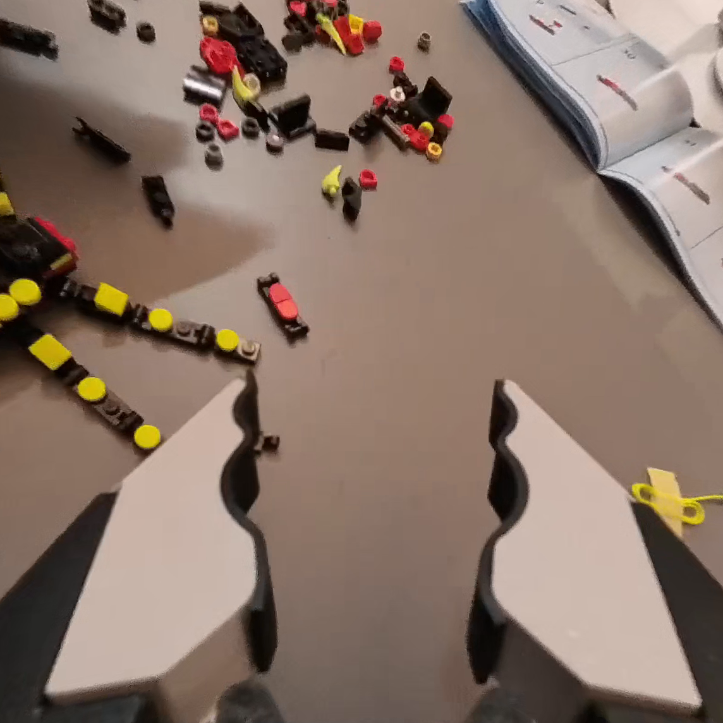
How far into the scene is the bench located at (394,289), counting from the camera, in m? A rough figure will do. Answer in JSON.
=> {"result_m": 0.23}
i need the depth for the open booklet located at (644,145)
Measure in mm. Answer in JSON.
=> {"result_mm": 325}
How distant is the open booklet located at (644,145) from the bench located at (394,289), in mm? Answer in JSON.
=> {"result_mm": 208}
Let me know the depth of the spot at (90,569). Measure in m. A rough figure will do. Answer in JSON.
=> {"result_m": 0.07}
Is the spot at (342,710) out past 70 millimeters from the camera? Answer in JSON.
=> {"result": true}
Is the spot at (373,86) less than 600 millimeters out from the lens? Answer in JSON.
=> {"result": true}
